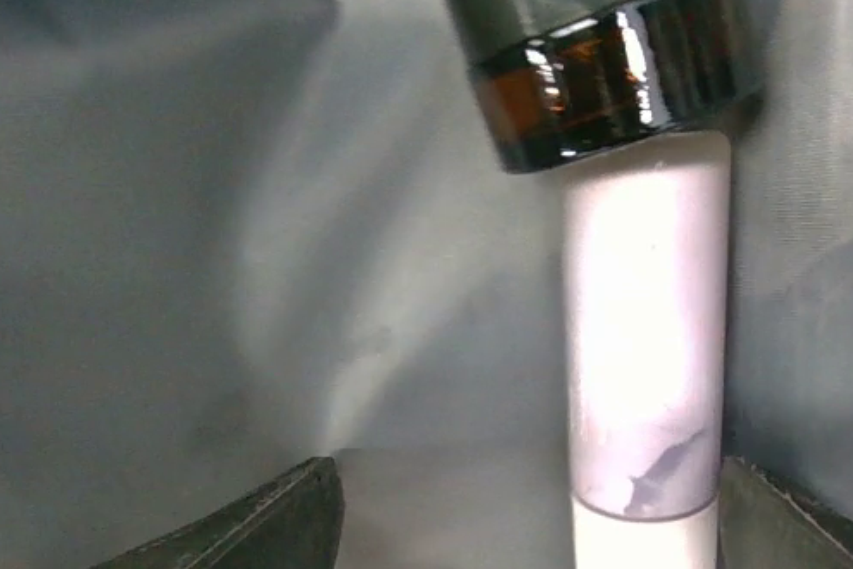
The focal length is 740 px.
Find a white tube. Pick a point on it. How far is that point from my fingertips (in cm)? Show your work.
Where the fingertips would meet: at (498, 478), depth ≈ 14.9 cm
White tube: at (650, 190), depth ≈ 12.3 cm
Forward = object depth − fingertip depth = 12.3 − 14.9 = -2.6 cm
Right of the fingertips ≈ 2.6 cm
Down from the fingertips ≈ -5.1 cm
Straight-line distance = √(forward² + right² + down²) = √((-2.6)² + 2.6² + (-5.1)²) = 6.3 cm
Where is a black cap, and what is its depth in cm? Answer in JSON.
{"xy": [614, 61], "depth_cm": 10.3}
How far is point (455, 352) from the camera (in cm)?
15.2
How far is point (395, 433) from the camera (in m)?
0.153
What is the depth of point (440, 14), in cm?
12.9
